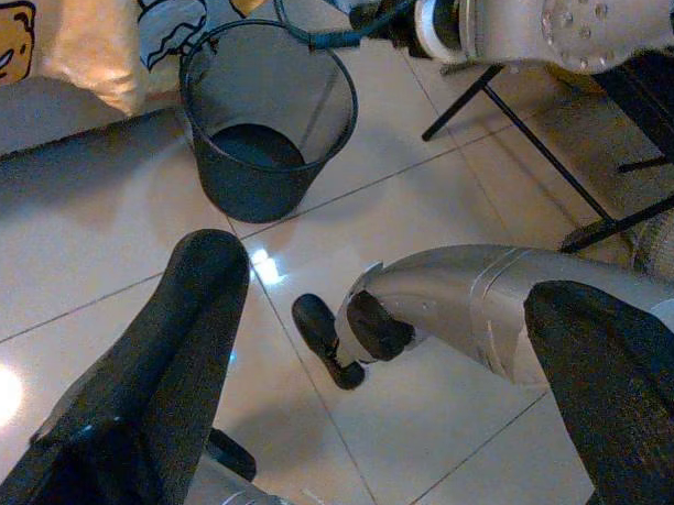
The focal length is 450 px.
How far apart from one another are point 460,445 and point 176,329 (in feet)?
2.86

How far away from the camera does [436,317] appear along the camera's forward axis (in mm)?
367

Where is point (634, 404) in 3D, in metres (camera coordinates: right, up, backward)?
(0.046, -0.024, -0.069)

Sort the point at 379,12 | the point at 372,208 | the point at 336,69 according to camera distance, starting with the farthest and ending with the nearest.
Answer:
the point at 372,208 → the point at 336,69 → the point at 379,12

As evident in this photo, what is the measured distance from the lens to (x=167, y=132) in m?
0.84

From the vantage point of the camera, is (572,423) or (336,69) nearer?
(572,423)

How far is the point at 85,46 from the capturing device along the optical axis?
531 mm

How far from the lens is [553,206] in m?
1.08

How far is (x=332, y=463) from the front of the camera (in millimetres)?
748

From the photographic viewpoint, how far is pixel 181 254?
0.304 feet

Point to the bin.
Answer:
(265, 117)

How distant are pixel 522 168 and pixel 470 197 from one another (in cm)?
18.8

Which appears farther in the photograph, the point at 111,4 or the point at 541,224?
the point at 541,224

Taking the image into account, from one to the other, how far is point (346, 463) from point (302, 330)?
23.4 cm

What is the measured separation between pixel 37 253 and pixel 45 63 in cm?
31.3

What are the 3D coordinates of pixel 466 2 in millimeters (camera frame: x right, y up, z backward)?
(79, 153, -270)

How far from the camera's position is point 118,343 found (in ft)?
0.23

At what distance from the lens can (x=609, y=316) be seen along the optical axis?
0.264ft
